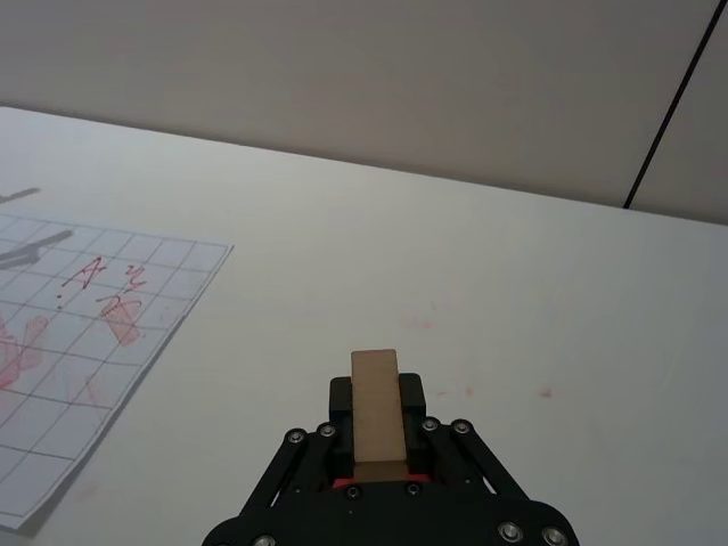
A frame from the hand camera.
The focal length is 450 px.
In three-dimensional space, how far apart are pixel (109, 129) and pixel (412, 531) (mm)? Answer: 503 mm
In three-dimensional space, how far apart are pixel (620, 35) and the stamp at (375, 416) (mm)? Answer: 333 mm
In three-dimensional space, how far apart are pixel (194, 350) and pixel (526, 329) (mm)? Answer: 205 mm
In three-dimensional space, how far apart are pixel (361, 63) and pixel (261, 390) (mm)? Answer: 283 mm
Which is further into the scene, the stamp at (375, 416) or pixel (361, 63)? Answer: pixel (361, 63)
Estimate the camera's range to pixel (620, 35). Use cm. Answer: 32.0 cm
